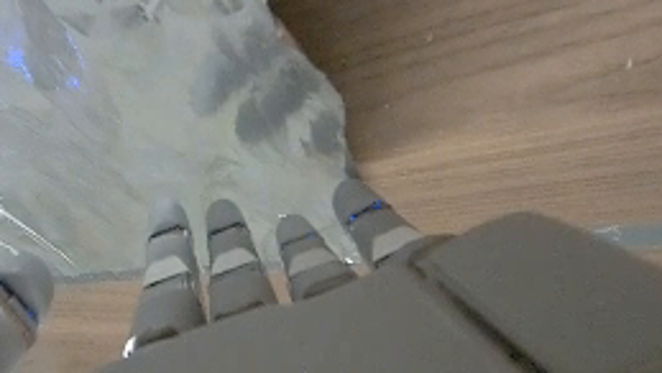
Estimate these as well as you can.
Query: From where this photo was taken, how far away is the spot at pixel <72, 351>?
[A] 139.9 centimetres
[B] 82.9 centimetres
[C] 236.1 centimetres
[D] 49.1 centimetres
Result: D
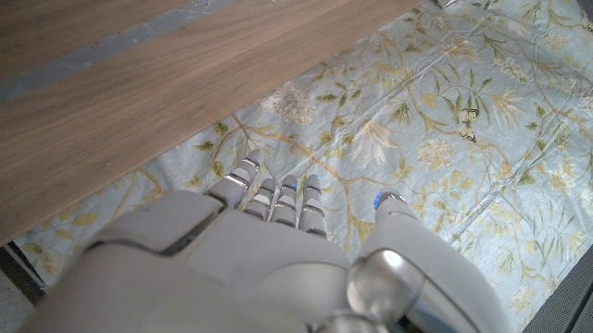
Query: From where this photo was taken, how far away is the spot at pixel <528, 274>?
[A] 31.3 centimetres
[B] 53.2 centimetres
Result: B
